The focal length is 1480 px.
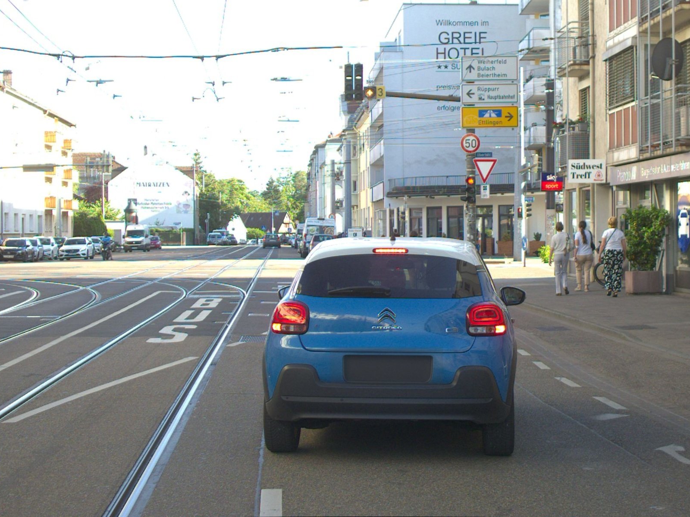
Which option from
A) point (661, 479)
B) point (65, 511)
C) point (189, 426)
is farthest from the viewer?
point (189, 426)

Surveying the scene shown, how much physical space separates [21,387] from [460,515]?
285 inches

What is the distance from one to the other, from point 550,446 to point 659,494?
6.42 ft

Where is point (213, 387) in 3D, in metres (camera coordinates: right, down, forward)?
(-1.26, 1.23, 14.19)

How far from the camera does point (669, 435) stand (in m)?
11.2

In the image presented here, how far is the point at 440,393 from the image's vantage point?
922cm

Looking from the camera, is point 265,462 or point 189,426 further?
point 189,426

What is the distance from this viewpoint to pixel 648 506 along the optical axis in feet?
27.1

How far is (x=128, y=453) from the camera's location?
9.91 meters

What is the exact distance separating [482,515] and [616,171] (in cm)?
3060

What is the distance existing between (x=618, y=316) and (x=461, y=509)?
1723cm

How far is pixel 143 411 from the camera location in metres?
12.3

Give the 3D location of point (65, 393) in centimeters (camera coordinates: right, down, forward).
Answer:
(-258, 124, 1367)

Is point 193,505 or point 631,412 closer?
point 193,505

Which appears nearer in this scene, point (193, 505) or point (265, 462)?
point (193, 505)

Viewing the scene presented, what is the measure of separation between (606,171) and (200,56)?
36.7 ft

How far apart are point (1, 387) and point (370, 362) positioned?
606 cm

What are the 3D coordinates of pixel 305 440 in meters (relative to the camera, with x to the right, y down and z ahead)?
(-0.27, 1.23, 10.07)

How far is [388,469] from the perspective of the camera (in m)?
9.47

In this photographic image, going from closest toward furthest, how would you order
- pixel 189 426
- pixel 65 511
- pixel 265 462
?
1. pixel 65 511
2. pixel 265 462
3. pixel 189 426

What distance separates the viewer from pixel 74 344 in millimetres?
19750

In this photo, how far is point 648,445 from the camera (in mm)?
10684

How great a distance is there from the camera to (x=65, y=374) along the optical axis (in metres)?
15.5
